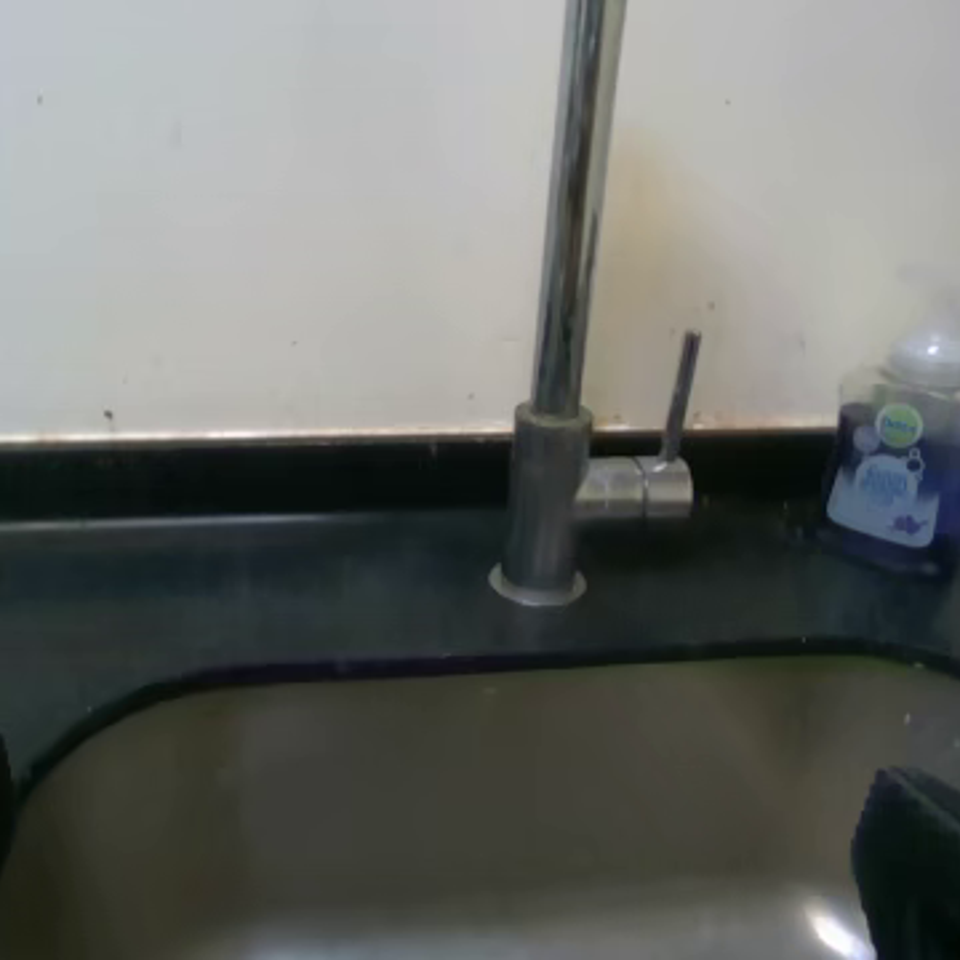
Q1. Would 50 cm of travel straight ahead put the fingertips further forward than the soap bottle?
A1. yes

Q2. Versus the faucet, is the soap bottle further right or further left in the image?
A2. right

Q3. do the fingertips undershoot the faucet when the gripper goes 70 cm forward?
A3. no

